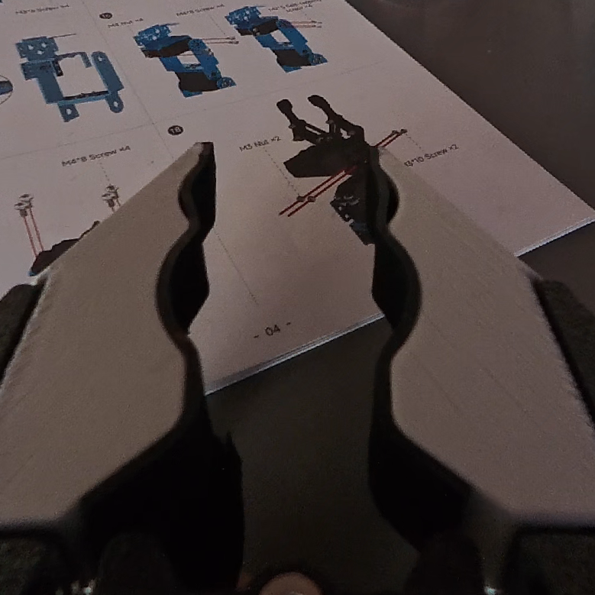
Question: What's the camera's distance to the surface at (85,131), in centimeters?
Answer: 20.0 centimeters

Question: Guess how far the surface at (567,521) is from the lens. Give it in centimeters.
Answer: 6.6 centimeters

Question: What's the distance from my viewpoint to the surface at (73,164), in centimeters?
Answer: 19.1 centimeters

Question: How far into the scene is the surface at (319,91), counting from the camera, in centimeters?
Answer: 22.0 centimeters

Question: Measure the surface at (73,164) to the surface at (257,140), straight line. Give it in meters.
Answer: 0.059 meters

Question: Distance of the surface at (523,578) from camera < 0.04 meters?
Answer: no

